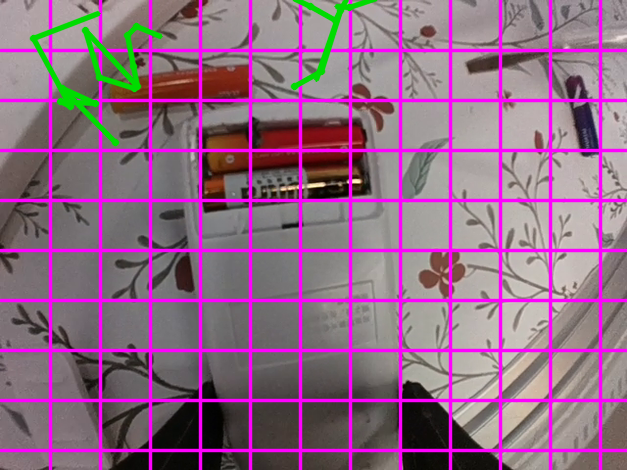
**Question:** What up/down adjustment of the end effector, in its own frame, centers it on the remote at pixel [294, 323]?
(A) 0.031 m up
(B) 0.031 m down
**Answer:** A

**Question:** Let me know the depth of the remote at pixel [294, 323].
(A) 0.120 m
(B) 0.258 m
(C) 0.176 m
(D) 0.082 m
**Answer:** D

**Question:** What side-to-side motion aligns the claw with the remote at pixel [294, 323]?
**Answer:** 0.004 m to the left.

